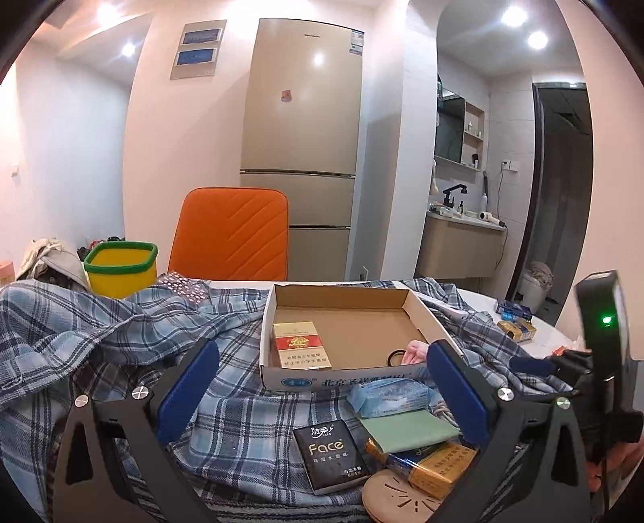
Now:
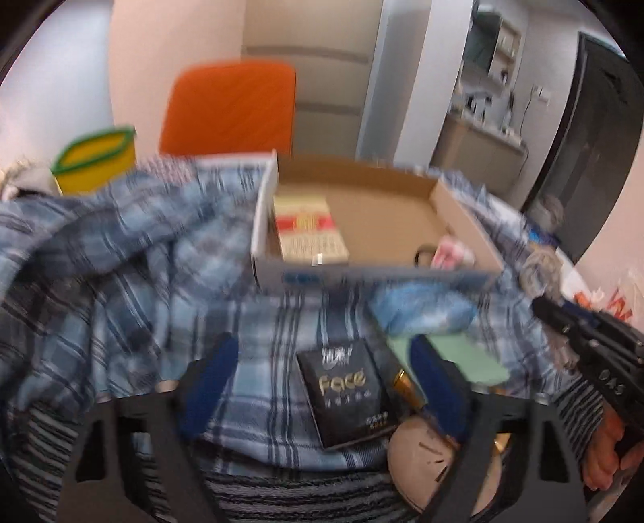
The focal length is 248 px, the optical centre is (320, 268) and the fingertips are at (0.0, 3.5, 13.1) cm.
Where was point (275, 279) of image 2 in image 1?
[277, 383]
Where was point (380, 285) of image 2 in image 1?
[355, 383]
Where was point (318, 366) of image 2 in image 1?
[308, 437]
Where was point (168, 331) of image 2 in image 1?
[197, 414]
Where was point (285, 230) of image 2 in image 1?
[283, 349]
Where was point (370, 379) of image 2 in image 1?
[348, 446]
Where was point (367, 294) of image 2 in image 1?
[345, 391]
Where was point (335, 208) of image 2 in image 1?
[321, 329]
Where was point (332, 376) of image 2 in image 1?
[319, 443]
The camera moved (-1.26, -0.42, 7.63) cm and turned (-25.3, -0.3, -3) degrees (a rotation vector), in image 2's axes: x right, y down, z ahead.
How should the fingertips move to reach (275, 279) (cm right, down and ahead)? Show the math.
Match in image 1: (277, 383)
Lens distortion: too large to triangulate
Estimated depth: about 18.4 cm
Right of the camera = (x - centre x) * depth / focal length = (275 - 320) * 18.4 / 248 = -3.3 cm
Down from the camera = (y - centre y) * depth / focal length = (279 - 268) * 18.4 / 248 = 0.8 cm
From the fingertips = (right, down, depth) - fingertips = (-3.3, 0.8, 18.4) - (0.0, 3.5, 13.1) = (-3.3, -2.7, 5.3) cm
Between the fingers? no
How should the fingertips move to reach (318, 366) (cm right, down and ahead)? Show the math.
Match in image 1: (308, 437)
Lens distortion: too large to triangulate
Estimated depth: about 13.9 cm
Right of the camera: about -0.1 cm
Down from the camera: about 5.8 cm
From the fingertips = (right, down, depth) - fingertips = (-0.1, 5.8, 13.9) - (0.0, 3.5, 13.1) = (-0.1, 2.3, 0.8) cm
Between the fingers? no
